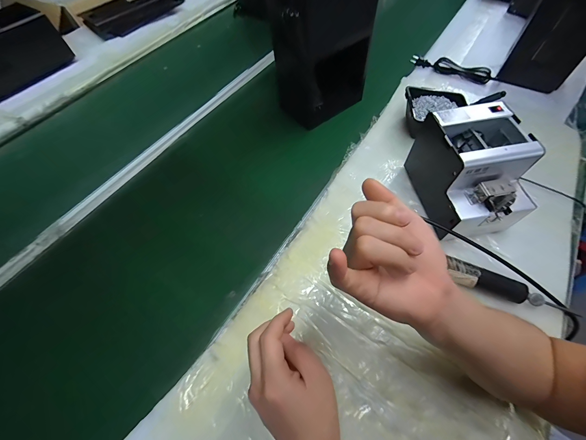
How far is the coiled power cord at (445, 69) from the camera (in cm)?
71.4
